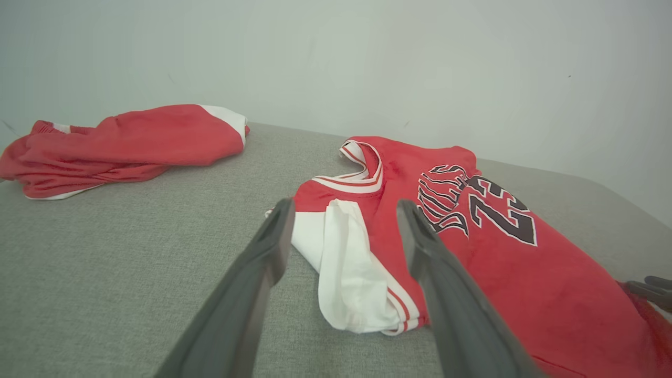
Comparing the surface at (348, 289) with the jersey at (473, 252), the nearer to the camera is the surface at (348, 289).
Relative to the camera, the surface at (105, 197) sits at a depth of 247 millimetres.
The distance between the lens and the surface at (186, 162) is 287 millimetres.
The z-distance from the camera to the surface at (169, 86) is 601 millimetres.
Of the surface at (423, 156) and the surface at (399, 345), the more remote from the camera is the surface at (423, 156).
